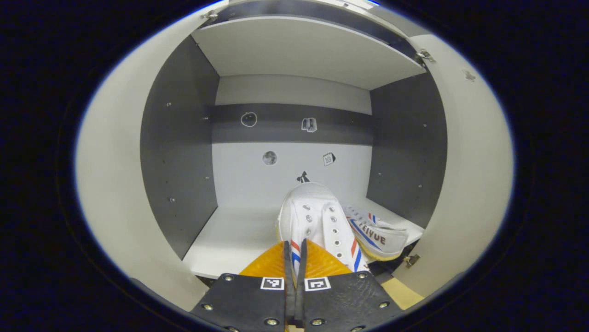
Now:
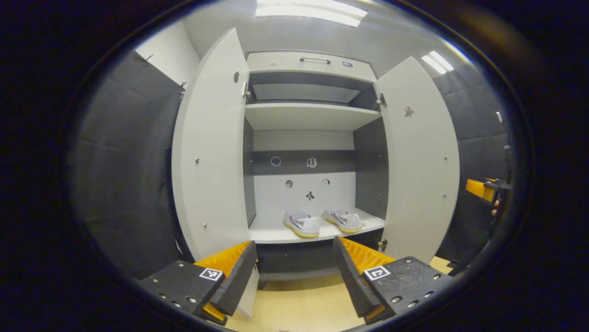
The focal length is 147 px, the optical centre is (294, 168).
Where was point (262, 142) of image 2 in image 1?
[229, 92]
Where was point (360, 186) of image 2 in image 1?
[379, 168]
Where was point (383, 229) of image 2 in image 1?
[418, 241]
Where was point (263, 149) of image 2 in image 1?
[231, 101]
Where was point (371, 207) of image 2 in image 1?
[396, 203]
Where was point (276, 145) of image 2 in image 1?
[251, 94]
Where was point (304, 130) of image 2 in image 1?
[301, 75]
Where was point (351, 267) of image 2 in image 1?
on the gripper
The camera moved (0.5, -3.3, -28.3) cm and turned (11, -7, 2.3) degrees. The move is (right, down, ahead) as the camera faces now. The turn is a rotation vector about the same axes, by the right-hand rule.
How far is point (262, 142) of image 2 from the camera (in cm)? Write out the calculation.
In image 1: (229, 92)
Lens distortion: too large to triangulate
Estimated depth ~ 65.5 cm
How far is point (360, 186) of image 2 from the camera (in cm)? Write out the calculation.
In image 1: (379, 168)
Lens distortion: too large to triangulate
Estimated depth ~ 65.1 cm
